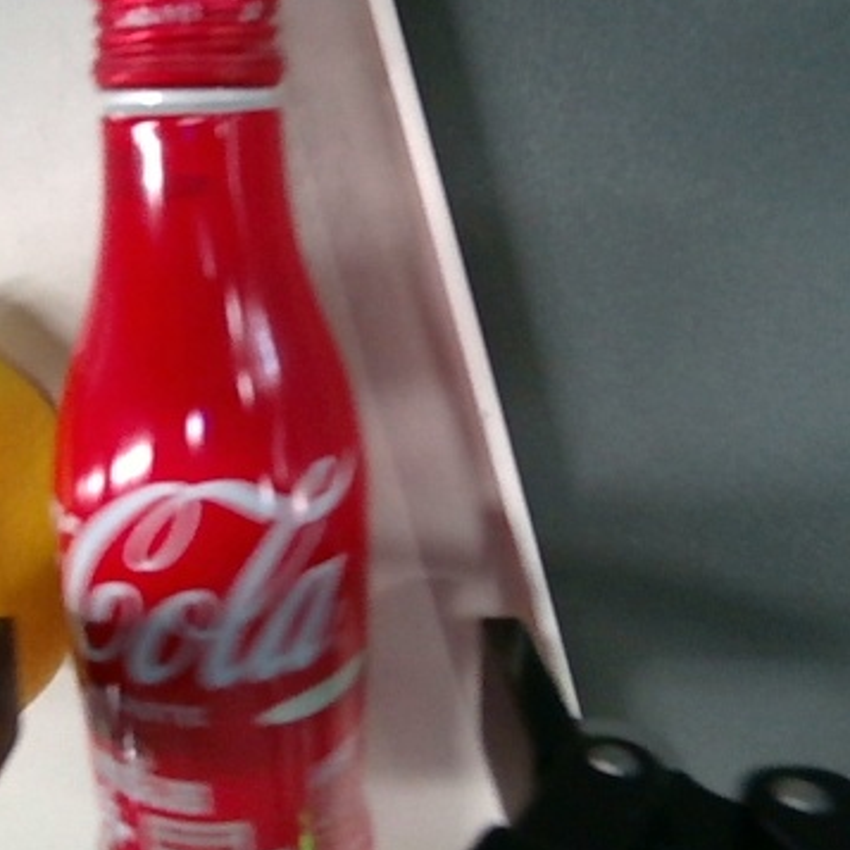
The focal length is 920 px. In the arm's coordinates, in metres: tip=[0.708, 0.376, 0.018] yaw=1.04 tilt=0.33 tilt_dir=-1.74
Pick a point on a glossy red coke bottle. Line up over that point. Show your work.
Glossy red coke bottle: pixel (208, 546)
Where the gripper would land: (236, 647)
Offset right in the image ≈ 0.005 m (measured parallel to the ground, though from here the point appears left of the landing spot)
Offset up in the image ≈ 0.029 m
Image right, in the arm's axes = (cos(yaw), sin(yaw)) = (cos(1.04), sin(1.04)) = (0.506, 0.862)
Image up, in the arm's axes = (-sin(yaw), cos(yaw)) = (-0.862, 0.506)
Move = offset right × image right + offset up × image up = 0.005 × (0.506, 0.862) + 0.029 × (-0.862, 0.506) = (-0.022, 0.019) m
Goal = tip + move = (0.708, 0.376) + (-0.022, 0.019) = (0.686, 0.395) m
Length of the move = √((-0.022)² + 0.019²) = 0.029 m
Lined up to begin with (within 0.02 m)? 0.029 ≥ 0.02, so no
